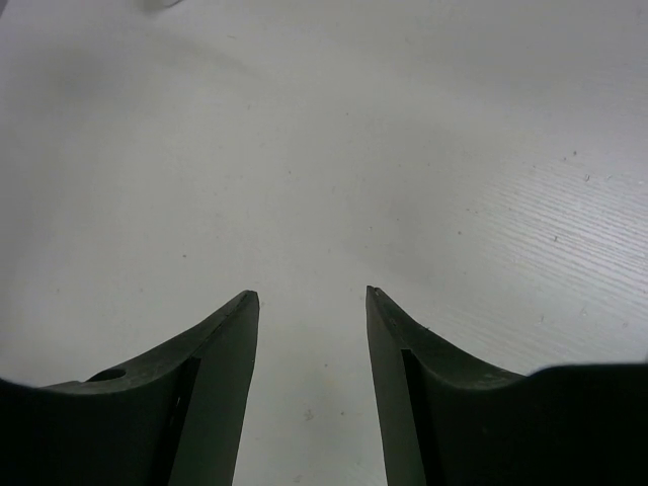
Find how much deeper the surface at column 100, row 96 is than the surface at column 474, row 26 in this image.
Roughly 0.140 metres
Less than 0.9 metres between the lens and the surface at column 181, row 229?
Yes
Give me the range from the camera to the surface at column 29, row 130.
Roughly 0.475 metres
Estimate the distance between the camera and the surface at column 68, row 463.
Roughly 0.047 metres
